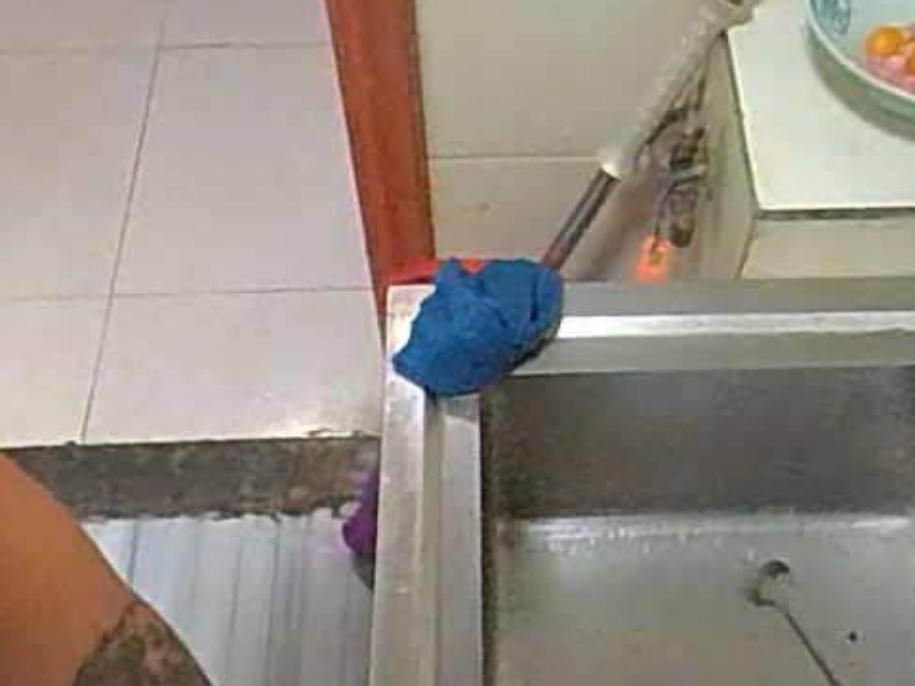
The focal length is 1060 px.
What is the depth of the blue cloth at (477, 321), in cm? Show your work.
Endpoints: (409, 326), (559, 324)
Real size ≈ 10.8 cm
Size in the image = √((559 - 409)² + (326 - 324)²) = 150 px
Depth = focal length · real size / size in the image = 1060 · 10.8 / 150 = 76.3 cm
